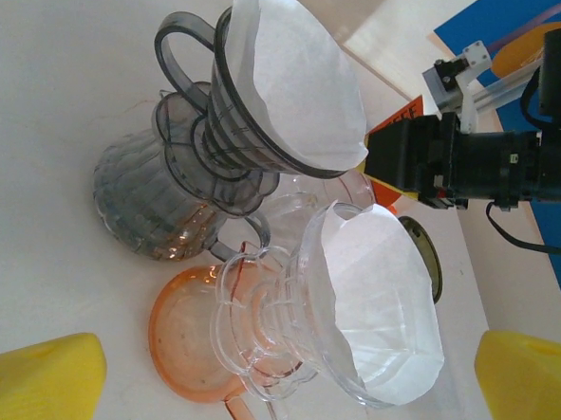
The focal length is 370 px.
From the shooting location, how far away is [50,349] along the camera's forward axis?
3.22 inches

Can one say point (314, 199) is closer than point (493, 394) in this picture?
No

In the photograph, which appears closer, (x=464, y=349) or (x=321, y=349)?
(x=321, y=349)

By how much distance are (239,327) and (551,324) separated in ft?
2.372

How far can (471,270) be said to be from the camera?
0.743 m

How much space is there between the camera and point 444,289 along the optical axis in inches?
24.90

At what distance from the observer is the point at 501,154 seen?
0.279m

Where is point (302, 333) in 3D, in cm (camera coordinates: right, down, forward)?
(1.0, 5.6, 16.7)

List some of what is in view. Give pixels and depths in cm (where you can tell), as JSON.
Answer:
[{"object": "white coffee filter", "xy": [383, 303], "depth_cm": 22.6}, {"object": "orange server", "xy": [177, 341], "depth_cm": 28.5}, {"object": "grey dripper", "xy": [228, 101], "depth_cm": 17.1}, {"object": "clear glass dripper", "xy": [293, 309]}, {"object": "grey glass server", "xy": [141, 209]}]

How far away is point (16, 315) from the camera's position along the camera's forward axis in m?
0.224

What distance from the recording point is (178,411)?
0.268m

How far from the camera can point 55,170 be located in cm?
26.9

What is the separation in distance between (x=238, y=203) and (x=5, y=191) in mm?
152

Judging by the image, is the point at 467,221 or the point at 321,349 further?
the point at 467,221

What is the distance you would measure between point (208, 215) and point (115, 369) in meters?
0.121

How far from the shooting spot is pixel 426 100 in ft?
1.696

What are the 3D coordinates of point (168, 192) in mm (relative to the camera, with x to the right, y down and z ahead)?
(-72, -11, 242)

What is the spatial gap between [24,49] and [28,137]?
0.248 ft
